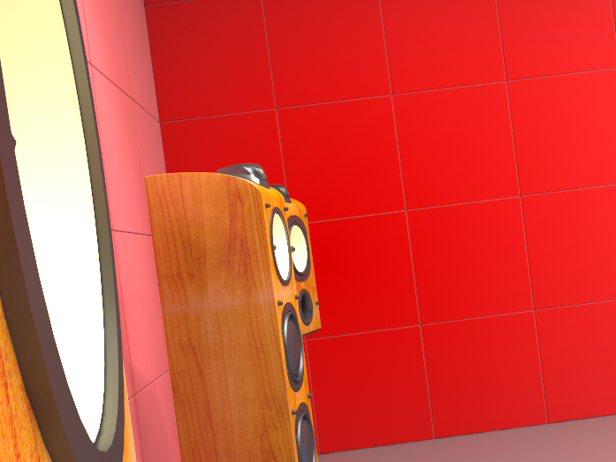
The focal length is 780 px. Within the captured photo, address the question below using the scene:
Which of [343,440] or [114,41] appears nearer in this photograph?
[114,41]

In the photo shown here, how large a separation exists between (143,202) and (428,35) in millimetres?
1433

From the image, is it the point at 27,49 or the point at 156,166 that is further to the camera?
the point at 156,166

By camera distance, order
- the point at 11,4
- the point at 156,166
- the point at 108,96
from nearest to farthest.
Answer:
the point at 11,4
the point at 108,96
the point at 156,166

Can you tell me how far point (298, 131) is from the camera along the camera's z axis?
3.39 meters

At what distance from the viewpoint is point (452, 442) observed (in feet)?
10.6

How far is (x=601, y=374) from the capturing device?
3.33m

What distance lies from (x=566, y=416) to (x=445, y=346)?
611 millimetres

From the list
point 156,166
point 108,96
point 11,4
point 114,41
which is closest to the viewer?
point 11,4

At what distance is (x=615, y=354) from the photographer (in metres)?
3.33

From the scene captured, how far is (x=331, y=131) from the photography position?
11.1ft

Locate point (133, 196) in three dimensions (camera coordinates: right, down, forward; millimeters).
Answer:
(-593, -116, 2721)

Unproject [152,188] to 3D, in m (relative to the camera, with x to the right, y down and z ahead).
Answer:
(-0.30, -0.08, 1.55)

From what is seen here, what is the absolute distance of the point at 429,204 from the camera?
133 inches

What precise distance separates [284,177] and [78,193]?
315 centimetres

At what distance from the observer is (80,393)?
0.19 m

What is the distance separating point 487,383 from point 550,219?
30.1 inches

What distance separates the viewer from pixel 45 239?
0.22 meters

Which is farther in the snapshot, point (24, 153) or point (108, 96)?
point (108, 96)

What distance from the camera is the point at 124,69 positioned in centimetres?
285

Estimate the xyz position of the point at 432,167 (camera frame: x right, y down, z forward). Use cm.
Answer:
(54, -27, 338)

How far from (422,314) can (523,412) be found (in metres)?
0.62

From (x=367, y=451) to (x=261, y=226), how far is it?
203 centimetres
